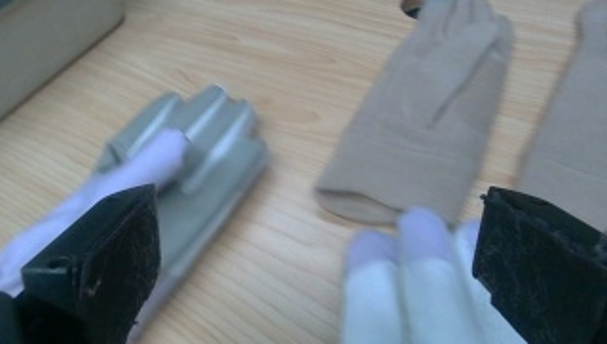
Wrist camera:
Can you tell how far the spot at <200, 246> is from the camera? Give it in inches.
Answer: 9.0 in
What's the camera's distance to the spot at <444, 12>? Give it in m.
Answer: 0.366 m
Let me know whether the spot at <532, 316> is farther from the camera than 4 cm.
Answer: Yes
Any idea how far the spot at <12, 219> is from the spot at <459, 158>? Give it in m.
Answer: 0.307 m
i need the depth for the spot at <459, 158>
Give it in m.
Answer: 0.271 m
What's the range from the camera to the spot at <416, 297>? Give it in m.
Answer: 0.181 m
